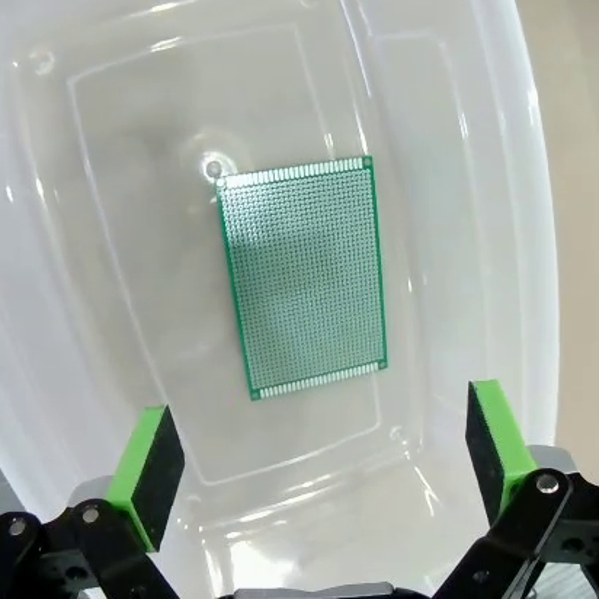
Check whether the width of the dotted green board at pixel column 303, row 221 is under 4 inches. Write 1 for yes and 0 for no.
1
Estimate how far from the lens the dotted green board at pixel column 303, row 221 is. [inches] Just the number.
10.4
